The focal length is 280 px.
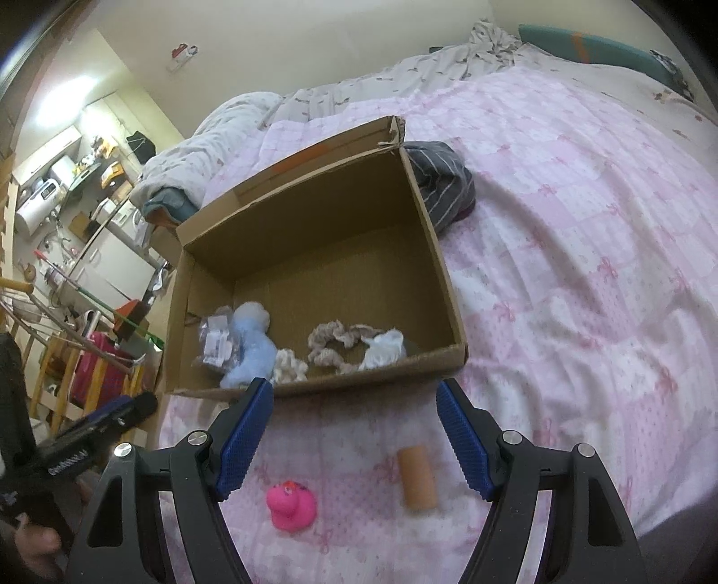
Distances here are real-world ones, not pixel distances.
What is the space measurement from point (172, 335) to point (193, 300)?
2.27 inches

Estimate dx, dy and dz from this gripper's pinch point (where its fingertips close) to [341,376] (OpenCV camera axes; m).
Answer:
(-0.011, 0.004, 0.042)

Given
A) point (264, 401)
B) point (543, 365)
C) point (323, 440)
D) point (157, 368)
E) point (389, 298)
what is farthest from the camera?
point (157, 368)

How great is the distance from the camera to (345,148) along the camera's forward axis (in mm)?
371

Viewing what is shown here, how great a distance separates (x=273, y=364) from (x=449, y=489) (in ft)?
0.669

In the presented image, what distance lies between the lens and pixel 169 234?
2.599 ft

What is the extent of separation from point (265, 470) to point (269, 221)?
265mm

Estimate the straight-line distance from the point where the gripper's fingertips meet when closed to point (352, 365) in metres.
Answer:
0.137

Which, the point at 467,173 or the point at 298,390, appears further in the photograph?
the point at 467,173

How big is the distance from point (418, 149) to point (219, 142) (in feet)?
2.325

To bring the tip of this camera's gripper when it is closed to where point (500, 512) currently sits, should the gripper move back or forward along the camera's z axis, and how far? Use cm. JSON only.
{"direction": "back", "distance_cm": 8.3}

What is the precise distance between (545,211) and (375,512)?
346 mm

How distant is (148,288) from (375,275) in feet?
9.322

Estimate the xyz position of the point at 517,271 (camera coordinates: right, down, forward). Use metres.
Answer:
(0.165, -0.041, 0.248)

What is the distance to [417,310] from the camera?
264mm

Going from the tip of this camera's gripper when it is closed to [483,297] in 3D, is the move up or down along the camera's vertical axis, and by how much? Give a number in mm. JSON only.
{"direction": "up", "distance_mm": 51}

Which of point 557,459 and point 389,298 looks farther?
point 389,298

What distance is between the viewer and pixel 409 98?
0.629 metres

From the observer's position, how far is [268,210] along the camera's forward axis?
26.7cm

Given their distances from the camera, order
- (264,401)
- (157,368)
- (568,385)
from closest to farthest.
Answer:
1. (264,401)
2. (568,385)
3. (157,368)

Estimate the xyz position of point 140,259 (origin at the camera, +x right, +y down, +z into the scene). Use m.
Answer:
(-2.202, -0.531, 2.136)

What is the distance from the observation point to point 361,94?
77.0 centimetres

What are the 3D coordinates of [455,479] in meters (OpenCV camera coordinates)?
(0.072, 0.122, 0.166)

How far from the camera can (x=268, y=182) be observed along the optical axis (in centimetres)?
41.2

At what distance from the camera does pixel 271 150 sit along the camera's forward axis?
2.207 feet

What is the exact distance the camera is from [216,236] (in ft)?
0.954

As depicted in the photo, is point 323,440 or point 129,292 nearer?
point 323,440
